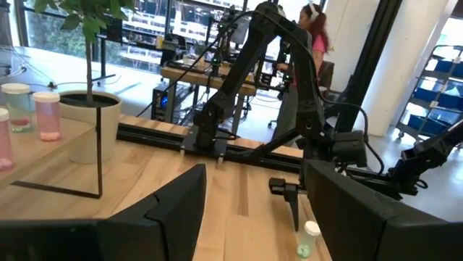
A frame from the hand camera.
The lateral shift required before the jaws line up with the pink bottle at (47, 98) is 24.5 centimetres to the left.
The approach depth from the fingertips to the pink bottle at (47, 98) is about 19.1 centimetres.
